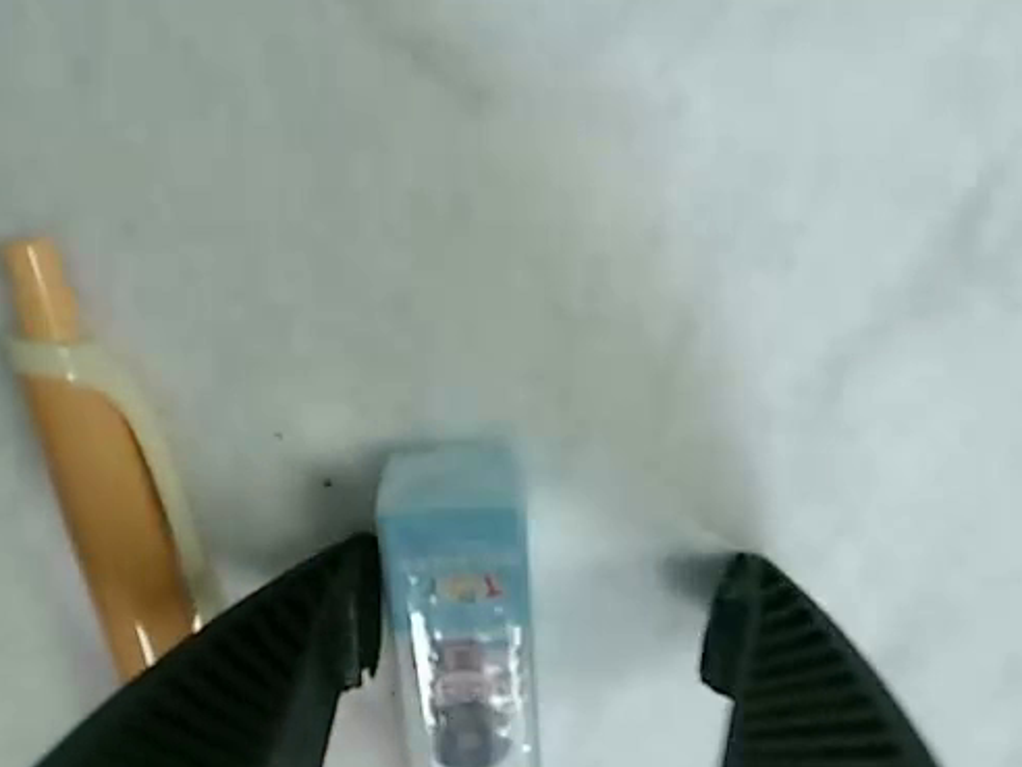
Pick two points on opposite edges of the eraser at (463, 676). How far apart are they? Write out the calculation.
Real size ≈ 1.9 cm
Opposite edges: (398, 680), (531, 673)
Size in the image = √((531 − 398)² + (680 − 673)²) = 133 px
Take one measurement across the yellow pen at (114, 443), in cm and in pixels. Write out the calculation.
Real size ≈ 1.6 cm
Opposite edges: (48, 466), (158, 429)
Size in the image = √((158 − 48)² + (466 − 429)²) = 116 px
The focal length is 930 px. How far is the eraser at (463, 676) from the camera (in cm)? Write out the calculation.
Depth = focal length × real size / size in the image = 930 × 1.9 / 133 = 13.3 cm
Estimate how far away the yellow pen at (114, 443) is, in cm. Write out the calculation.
Depth = focal length × real size / size in the image = 930 × 1.6 / 116 = 12.8 cm
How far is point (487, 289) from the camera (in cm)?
12.5
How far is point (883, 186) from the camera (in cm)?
11.9
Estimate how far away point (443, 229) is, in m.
0.122
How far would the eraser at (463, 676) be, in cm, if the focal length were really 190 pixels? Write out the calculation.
Depth = focal length × real size / size in the image = 190 × 1.9 / 133 = 2.7 cm
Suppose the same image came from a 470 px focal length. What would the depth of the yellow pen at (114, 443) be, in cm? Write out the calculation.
Depth = focal length × real size / size in the image = 470 × 1.6 / 116 = 6.5 cm
